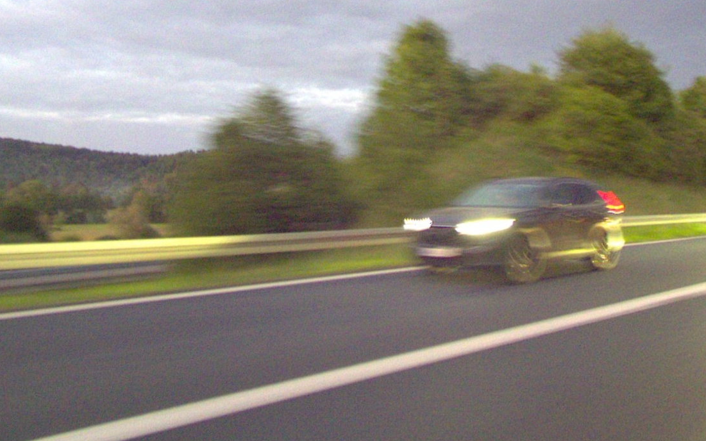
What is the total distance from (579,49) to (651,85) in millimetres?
4567

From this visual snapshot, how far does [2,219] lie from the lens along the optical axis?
7429 centimetres

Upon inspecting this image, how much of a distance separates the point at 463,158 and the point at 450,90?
539 cm

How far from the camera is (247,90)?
3182cm

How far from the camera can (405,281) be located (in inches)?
393

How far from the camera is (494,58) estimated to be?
41.2 meters

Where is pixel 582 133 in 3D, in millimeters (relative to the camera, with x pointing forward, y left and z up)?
(35438, -12617, 4661)

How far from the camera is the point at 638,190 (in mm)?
32165

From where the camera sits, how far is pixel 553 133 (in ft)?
111

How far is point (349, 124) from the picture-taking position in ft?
90.9

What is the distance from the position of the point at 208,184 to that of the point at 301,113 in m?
5.71

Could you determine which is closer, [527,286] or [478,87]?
[527,286]

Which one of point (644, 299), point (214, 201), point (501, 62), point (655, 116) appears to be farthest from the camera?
point (501, 62)

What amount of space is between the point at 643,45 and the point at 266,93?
78.8 ft

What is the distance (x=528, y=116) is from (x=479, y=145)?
12.0ft

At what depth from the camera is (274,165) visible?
30.4 metres

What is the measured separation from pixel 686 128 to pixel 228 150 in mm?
29491

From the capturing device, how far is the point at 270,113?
3187 centimetres

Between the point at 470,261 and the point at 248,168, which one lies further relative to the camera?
the point at 248,168

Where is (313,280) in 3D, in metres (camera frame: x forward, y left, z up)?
(9.99, 0.63, -0.90)

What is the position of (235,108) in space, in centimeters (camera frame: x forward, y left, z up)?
(3205, 606, 551)

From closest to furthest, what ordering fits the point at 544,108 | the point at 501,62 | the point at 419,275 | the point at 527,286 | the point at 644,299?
the point at 644,299 < the point at 527,286 < the point at 419,275 < the point at 544,108 < the point at 501,62

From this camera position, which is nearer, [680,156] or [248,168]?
[248,168]
